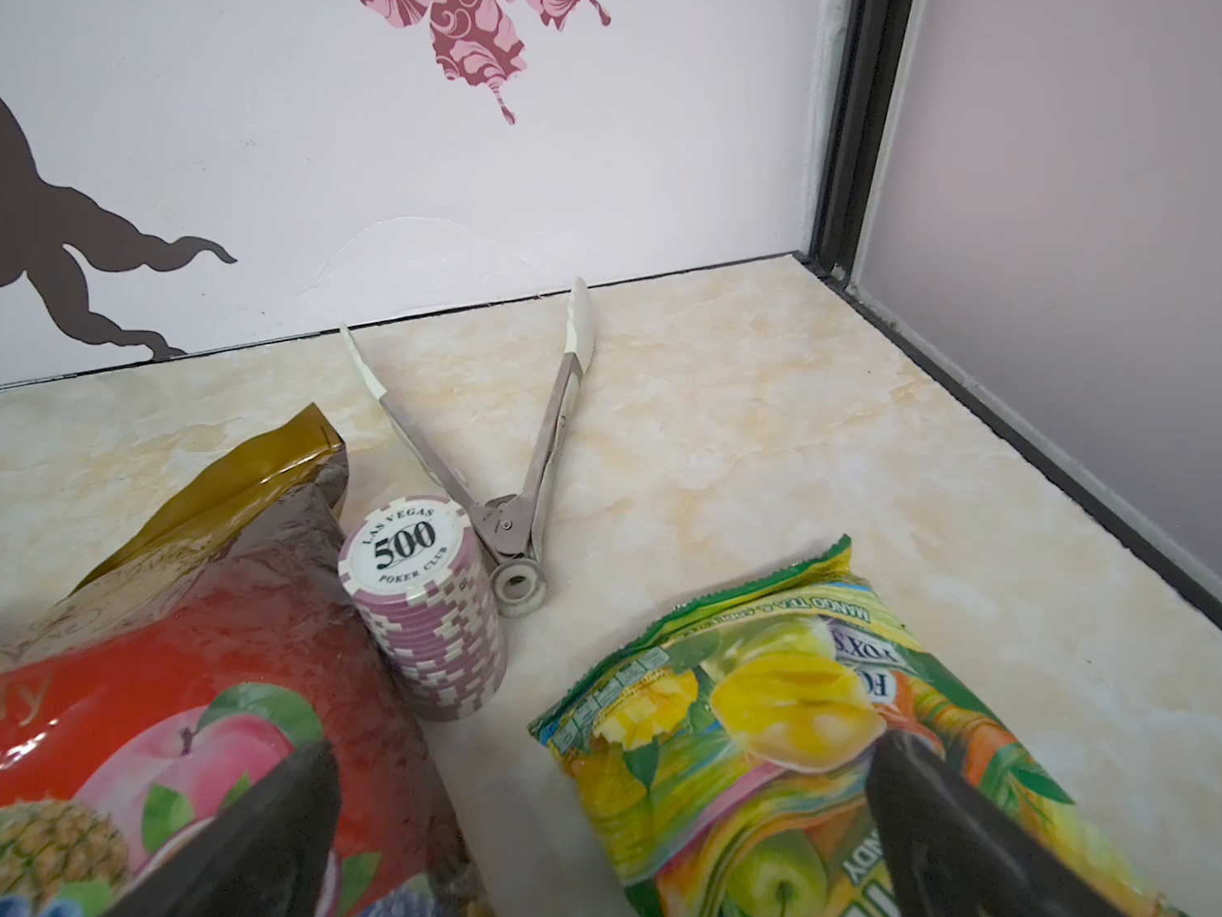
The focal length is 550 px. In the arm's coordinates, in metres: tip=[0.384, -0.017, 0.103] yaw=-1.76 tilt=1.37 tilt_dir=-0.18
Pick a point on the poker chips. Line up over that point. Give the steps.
Poker chips: pixel (425, 612)
Where the gripper would land: (619, 896)
Error right in the picture ≈ -0.052 m
Error up in the picture ≈ 0.055 m
Picture right, in the arm's axes = (cos(yaw), sin(yaw)) = (cos(-1.76), sin(-1.76)) = (-0.188, -0.982)
Picture up, in the arm's axes = (-sin(yaw), cos(yaw)) = (0.982, -0.188)
Move = error right × picture right + error up × picture up = -0.052 × (-0.188, -0.982) + 0.055 × (0.982, -0.188) = (0.064, 0.041) m
Goal = tip + move = (0.384, -0.017) + (0.064, 0.041) = (0.448, 0.024) m
Length of the move = √(0.064² + 0.041²) = 0.076 m
Lined up before the move (within 0.02 m)? 0.076 ≥ 0.02, so no
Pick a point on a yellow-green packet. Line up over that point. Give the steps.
Yellow-green packet: pixel (799, 750)
Where the gripper would land: (619, 896)
Error right in the picture ≈ 0.048 m
Error up in the picture ≈ 0.021 m
Picture right, in the arm's axes = (cos(yaw), sin(yaw)) = (cos(-1.76), sin(-1.76)) = (-0.188, -0.982)
Picture up, in the arm's axes = (-sin(yaw), cos(yaw)) = (0.982, -0.188)
Move = error right × picture right + error up × picture up = 0.048 × (-0.188, -0.982) + 0.021 × (0.982, -0.188) = (0.012, -0.051) m
Goal = tip + move = (0.384, -0.017) + (0.012, -0.051) = (0.396, -0.068) m
Length of the move = √(0.012² + (-0.051)²) = 0.052 m
Lined up before the move (within 0.02 m)? 0.052 ≥ 0.02, so no
